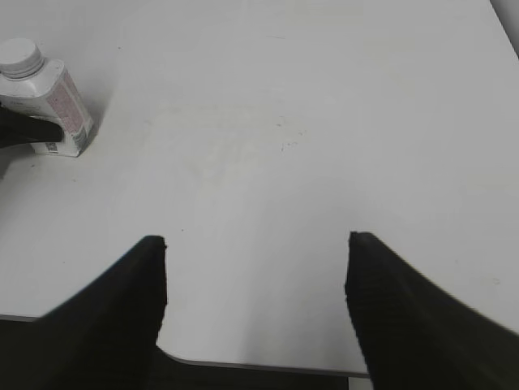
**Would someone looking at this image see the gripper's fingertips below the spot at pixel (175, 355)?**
No.

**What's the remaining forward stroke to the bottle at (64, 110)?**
12.0in.

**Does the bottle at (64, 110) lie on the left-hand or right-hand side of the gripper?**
Left.

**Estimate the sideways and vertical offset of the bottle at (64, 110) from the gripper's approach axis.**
Left: 7.5in, then down: 1.2in.

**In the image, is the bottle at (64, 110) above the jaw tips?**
Yes.

